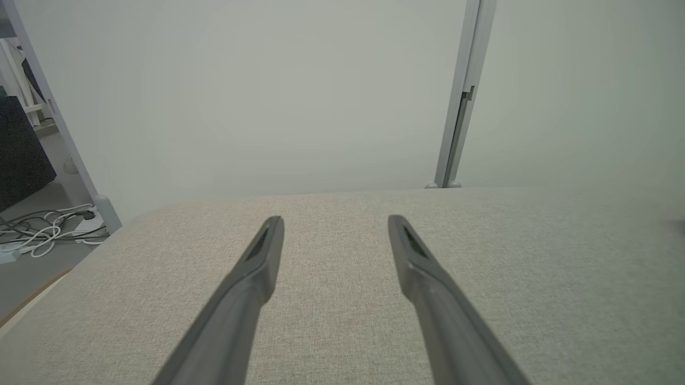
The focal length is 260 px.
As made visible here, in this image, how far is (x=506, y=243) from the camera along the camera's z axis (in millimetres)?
315

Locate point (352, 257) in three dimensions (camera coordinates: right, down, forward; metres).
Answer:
(0.011, 0.060, 0.296)

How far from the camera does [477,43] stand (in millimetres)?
607

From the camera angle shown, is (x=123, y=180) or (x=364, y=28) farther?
(x=123, y=180)

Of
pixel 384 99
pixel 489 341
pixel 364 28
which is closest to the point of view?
pixel 489 341

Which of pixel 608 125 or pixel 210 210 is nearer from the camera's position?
pixel 210 210

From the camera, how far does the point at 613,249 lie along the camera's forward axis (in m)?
0.30

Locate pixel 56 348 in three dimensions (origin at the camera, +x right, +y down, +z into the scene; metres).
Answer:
(-0.253, 0.127, 0.213)

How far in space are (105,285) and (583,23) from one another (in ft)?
3.40

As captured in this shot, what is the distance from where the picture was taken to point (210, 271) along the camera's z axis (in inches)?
11.19

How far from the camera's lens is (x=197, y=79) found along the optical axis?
59.8cm

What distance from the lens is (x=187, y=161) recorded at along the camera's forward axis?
69.4 centimetres

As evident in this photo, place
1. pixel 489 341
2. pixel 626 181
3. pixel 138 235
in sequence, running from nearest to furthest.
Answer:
pixel 489 341
pixel 138 235
pixel 626 181

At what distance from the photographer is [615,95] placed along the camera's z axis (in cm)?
67.1

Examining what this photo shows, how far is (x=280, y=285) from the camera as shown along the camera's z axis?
26.2cm

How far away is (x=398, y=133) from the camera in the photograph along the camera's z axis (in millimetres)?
694

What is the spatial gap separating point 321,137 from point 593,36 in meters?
0.72

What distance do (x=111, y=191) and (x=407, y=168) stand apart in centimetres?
85.4

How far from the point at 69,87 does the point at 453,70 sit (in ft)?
3.02

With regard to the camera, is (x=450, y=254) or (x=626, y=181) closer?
(x=450, y=254)

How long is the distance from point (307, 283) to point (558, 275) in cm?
26.3

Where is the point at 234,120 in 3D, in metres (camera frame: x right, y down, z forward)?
(-0.272, -0.212, 0.650)

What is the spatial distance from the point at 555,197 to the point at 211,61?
74.4 centimetres
